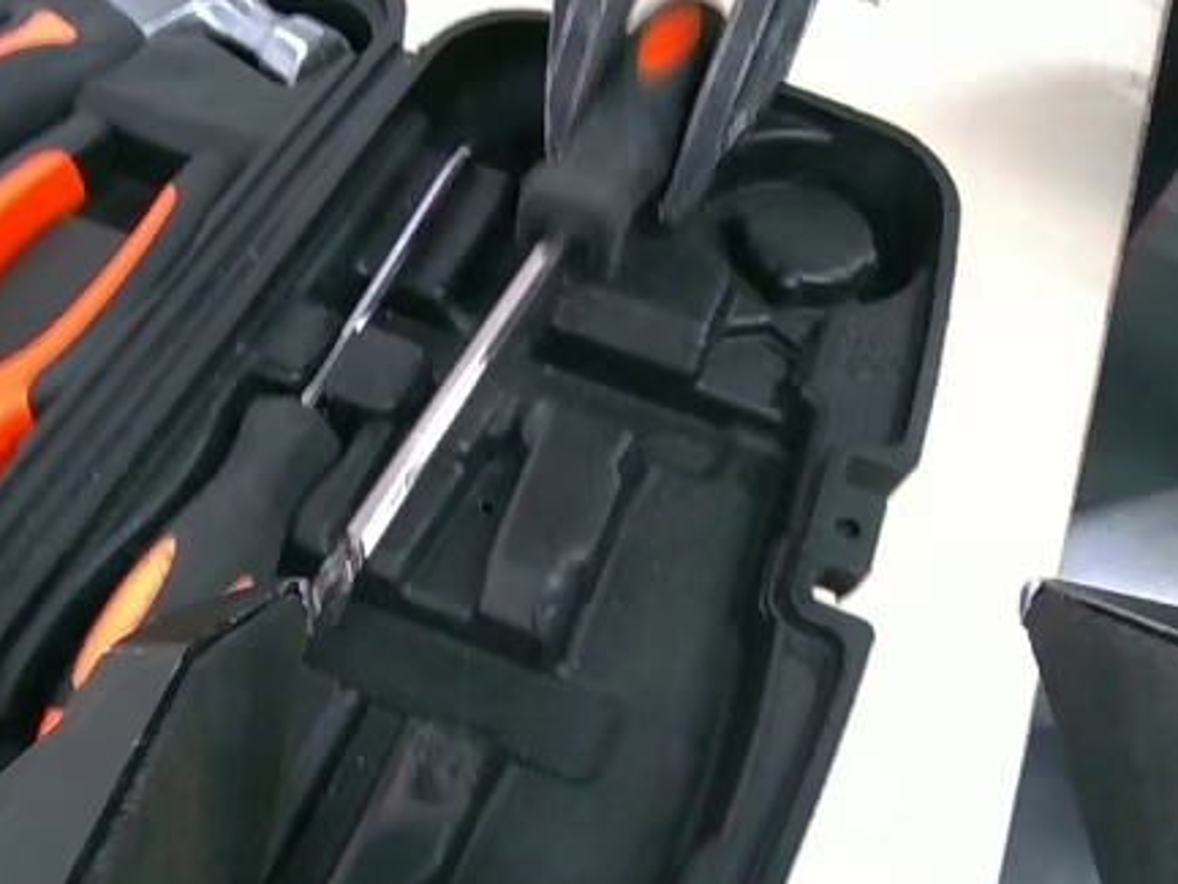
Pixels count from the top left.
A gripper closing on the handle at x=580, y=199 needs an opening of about 2.1cm.
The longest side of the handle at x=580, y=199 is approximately 6.1cm.
